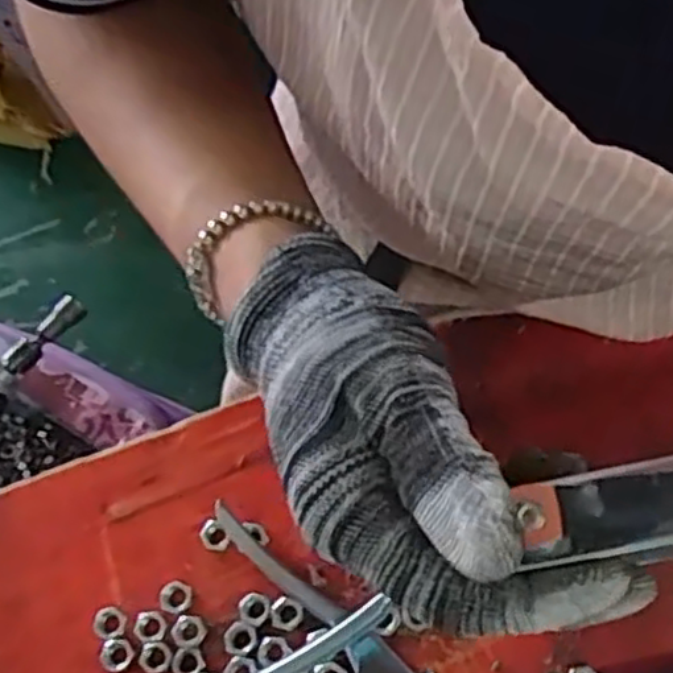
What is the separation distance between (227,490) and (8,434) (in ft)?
1.318

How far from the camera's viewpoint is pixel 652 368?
0.363 m

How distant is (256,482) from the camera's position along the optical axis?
1.196ft

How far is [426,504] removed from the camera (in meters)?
0.209

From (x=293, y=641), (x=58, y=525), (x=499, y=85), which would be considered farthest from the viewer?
(x=58, y=525)

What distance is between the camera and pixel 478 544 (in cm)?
19.9

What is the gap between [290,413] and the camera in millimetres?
241

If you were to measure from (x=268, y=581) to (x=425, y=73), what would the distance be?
0.207 m

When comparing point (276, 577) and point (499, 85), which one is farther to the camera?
point (276, 577)

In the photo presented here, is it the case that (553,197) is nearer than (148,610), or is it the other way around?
(553,197)

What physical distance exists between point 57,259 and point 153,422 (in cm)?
67.6

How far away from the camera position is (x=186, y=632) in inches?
13.52

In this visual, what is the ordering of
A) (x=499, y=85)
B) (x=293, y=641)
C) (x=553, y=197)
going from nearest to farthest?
(x=499, y=85)
(x=553, y=197)
(x=293, y=641)

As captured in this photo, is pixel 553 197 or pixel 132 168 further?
pixel 132 168

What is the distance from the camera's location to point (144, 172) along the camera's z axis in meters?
0.332

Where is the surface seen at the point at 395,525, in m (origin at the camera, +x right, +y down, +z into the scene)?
(0.015, 0.048, 0.223)

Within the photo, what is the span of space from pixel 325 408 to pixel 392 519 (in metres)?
0.034

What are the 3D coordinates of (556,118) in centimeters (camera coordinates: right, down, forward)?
(4.7, -4.6, 19.2)

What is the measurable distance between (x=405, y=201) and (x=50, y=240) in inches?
44.74

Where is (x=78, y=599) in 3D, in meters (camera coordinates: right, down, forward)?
(-0.100, 0.105, 0.360)

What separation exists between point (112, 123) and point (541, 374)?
19.0 centimetres

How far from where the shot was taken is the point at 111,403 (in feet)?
2.382

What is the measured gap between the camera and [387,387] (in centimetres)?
22.5
